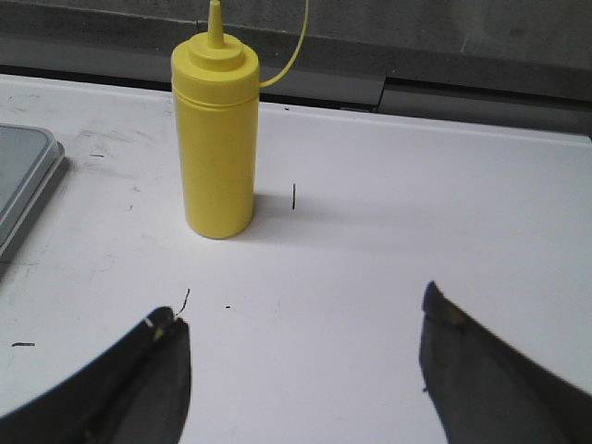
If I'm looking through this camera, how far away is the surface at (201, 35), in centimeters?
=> about 32.1 cm
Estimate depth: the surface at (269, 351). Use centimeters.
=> about 35.1 cm
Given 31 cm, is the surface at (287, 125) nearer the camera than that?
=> no
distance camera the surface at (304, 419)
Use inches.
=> about 12.6 in
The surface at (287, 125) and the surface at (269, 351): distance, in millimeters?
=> about 296 mm
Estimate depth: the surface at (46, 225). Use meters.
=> about 0.411 m
